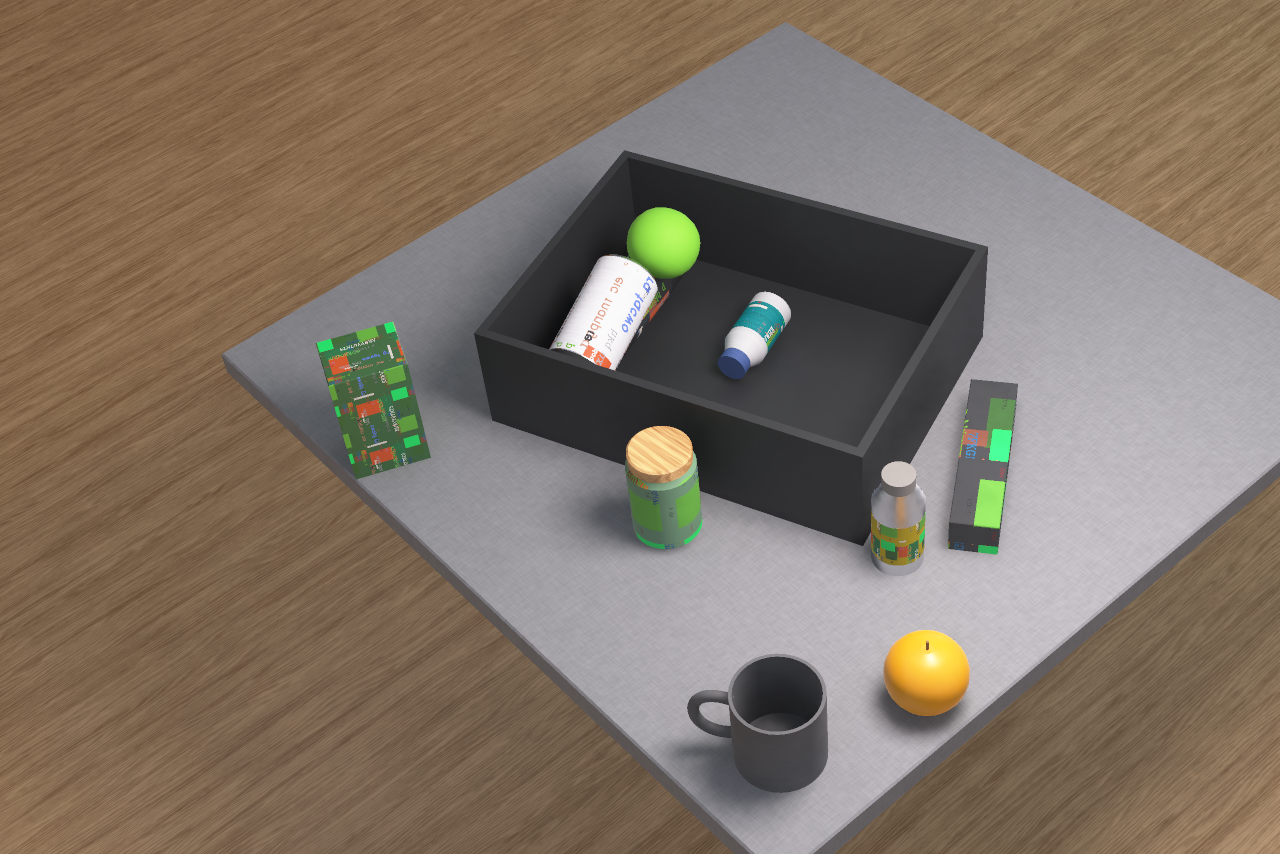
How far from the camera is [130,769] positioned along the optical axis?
2.357 metres

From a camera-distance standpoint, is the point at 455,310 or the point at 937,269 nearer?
the point at 937,269

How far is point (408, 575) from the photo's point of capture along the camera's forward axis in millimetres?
2537

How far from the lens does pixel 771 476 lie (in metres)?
1.705

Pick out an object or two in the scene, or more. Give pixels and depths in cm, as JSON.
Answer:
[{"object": "can", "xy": [607, 312], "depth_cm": 178.9}, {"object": "bottle", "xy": [898, 521], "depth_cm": 162.8}]

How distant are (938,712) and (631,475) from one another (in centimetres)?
34.3

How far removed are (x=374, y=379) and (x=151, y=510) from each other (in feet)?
3.401

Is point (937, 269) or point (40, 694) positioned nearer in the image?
point (937, 269)

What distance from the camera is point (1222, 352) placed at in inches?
72.42

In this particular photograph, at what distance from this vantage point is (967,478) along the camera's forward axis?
170.5cm

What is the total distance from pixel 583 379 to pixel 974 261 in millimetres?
391

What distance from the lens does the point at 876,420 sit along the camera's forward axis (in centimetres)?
165.3

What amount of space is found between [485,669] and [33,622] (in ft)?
2.090

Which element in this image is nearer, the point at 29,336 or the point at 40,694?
the point at 40,694

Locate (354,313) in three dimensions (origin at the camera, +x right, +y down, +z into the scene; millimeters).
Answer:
(-304, -121, 1992)

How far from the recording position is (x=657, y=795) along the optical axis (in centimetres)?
226.3

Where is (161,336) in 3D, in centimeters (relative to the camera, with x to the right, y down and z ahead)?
(-74.6, -14.1, 291.7)

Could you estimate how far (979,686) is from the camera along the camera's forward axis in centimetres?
159.3
